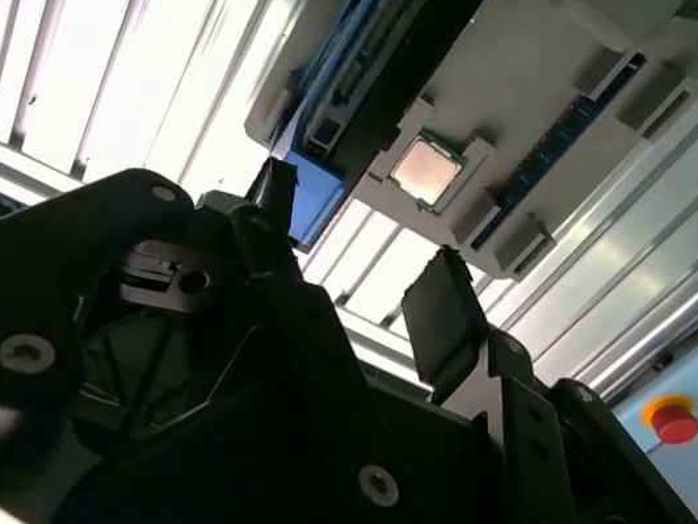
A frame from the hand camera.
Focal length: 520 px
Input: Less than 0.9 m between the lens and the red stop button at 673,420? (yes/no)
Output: yes
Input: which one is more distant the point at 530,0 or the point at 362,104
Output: the point at 530,0
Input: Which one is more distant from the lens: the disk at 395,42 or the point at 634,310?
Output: the point at 634,310
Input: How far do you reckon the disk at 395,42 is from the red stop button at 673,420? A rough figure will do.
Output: 0.37 m
